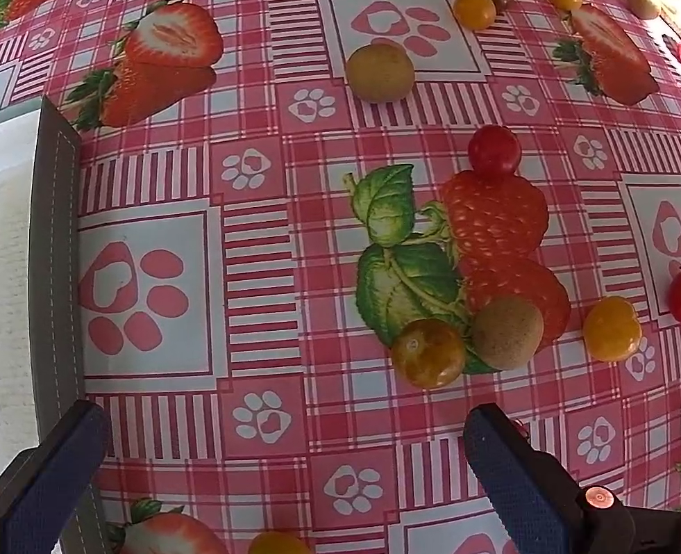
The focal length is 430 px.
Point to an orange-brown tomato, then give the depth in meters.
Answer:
[429,354], 0.129 meters

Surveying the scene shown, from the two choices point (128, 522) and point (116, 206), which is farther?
point (116, 206)

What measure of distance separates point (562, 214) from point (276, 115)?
5.03 inches

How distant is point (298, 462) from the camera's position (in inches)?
5.35

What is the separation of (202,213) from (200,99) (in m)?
0.057

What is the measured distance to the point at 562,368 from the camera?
0.147 meters

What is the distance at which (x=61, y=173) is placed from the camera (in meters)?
0.141

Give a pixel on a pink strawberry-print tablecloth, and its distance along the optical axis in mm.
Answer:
(280, 238), 156 mm

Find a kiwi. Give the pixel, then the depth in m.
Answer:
(509, 331), 0.134 m

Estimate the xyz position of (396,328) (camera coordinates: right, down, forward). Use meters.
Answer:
(0.020, 0.018, 0.149)

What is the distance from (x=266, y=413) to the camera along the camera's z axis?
0.140m

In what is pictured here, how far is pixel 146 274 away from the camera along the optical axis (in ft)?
0.493

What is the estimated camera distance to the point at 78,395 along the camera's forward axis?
0.432 feet

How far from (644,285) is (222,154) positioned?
192 millimetres

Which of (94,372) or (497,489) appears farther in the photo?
(94,372)

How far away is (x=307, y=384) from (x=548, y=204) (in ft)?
0.398

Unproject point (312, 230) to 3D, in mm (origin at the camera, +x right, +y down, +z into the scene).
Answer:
(-10, -17, 157)

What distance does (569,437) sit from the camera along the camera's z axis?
0.462ft

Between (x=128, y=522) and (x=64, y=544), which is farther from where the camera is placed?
(x=128, y=522)

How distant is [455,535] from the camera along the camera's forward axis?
0.131 m

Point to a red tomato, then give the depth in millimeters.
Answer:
(495, 151), 152 millimeters
